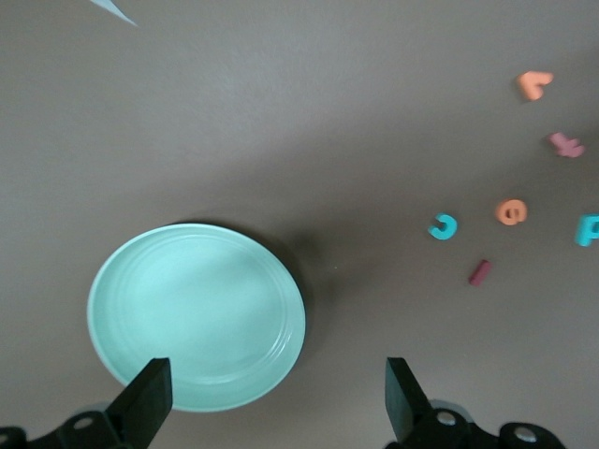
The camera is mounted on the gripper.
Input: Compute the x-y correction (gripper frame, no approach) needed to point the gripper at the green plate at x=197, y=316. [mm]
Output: left 93, down 41
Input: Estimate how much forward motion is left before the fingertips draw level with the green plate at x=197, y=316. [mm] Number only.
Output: 187
